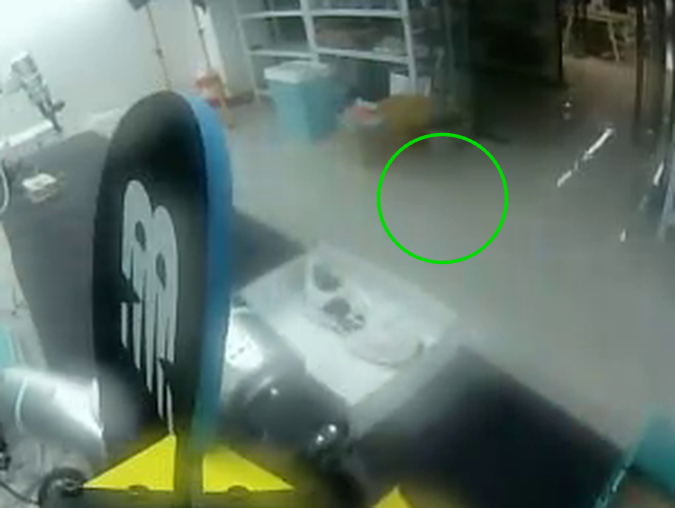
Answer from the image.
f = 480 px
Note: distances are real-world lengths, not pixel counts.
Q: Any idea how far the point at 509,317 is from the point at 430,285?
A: 0.44m
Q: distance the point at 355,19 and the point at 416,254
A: 2.20m
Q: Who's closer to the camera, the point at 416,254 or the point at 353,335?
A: the point at 353,335
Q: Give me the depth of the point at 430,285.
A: 2.36m
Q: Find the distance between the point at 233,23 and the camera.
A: 4.68m
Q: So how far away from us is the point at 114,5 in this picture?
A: 3.76m
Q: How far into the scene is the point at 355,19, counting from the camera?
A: 3.64m
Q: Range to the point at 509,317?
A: 2.13m
